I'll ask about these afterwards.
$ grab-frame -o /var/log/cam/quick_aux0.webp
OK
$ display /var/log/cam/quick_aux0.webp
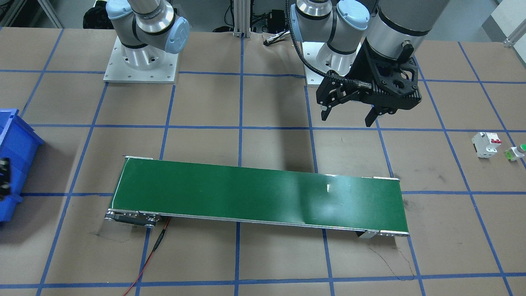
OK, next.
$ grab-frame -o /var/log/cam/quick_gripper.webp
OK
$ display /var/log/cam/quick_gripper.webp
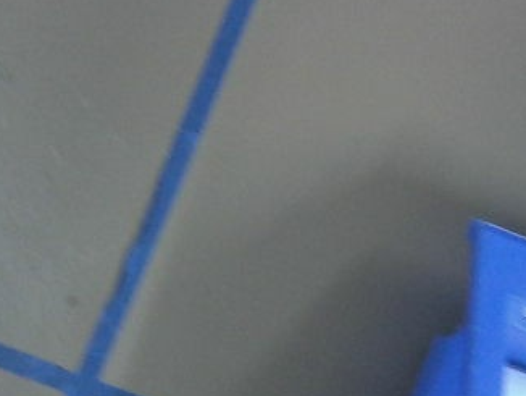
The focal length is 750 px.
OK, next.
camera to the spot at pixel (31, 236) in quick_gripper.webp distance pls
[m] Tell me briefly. Somewhere near 0.324 meters.
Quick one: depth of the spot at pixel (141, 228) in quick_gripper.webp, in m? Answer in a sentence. It's roughly 0.325 meters from the lens.
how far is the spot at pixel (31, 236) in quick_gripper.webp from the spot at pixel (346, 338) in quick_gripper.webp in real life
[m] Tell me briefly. Estimated: 0.142 meters.
